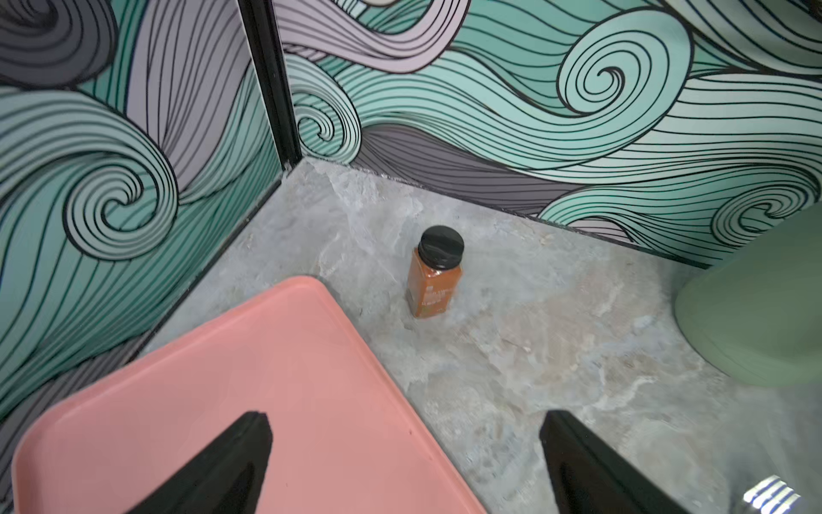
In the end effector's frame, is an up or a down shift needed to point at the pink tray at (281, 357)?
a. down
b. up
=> a. down
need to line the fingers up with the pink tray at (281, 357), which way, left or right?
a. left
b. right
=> a. left
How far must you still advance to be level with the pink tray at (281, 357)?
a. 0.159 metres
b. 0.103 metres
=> a. 0.159 metres
